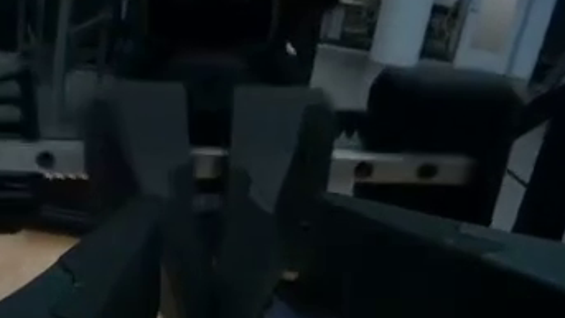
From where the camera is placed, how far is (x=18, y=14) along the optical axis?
3.196 metres

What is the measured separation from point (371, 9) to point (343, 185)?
5.297 metres

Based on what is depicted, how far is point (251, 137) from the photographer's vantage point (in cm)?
15.0

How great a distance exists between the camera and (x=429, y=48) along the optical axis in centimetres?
544.0

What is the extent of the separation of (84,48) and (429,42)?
3.532 metres

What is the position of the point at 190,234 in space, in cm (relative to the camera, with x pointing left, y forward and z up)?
(2.2, 12.7, -1.8)

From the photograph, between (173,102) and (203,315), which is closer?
(203,315)

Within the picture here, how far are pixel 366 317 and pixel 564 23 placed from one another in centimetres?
612.2

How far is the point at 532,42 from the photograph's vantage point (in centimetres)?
547.5

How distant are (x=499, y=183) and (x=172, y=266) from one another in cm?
13.0

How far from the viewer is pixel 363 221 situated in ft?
0.301

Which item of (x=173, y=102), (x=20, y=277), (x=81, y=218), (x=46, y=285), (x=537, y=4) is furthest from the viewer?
(x=537, y=4)

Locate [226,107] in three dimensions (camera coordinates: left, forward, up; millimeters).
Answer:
(18, 167, 16)

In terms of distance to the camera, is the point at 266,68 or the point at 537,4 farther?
the point at 537,4

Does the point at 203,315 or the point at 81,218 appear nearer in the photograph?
the point at 203,315

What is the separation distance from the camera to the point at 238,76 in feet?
0.586

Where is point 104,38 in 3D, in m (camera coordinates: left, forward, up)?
(1.105, 3.153, 0.746)

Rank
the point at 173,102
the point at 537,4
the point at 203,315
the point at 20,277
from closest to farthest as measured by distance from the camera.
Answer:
the point at 203,315 → the point at 173,102 → the point at 20,277 → the point at 537,4

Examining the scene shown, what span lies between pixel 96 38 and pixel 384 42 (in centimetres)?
311.8

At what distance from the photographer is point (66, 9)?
2353 millimetres

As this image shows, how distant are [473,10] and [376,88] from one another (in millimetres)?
5640

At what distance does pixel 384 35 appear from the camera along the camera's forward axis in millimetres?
5332

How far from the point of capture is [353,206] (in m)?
0.098
